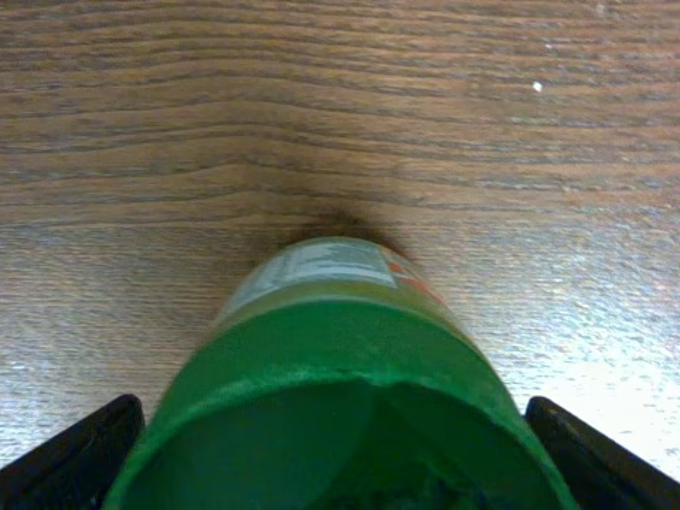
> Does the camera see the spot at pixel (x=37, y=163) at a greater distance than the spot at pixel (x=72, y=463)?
yes
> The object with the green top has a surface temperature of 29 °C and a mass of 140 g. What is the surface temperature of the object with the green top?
Its surface temperature is 29 °C.
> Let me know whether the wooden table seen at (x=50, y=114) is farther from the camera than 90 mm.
yes
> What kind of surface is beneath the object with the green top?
A brown wood-grain surface
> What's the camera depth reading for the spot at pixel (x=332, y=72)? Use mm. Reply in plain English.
The spot at pixel (x=332, y=72) sits 126 mm from the camera.
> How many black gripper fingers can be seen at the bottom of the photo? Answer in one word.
Two
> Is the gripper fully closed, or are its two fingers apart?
Open, with the fingers apart
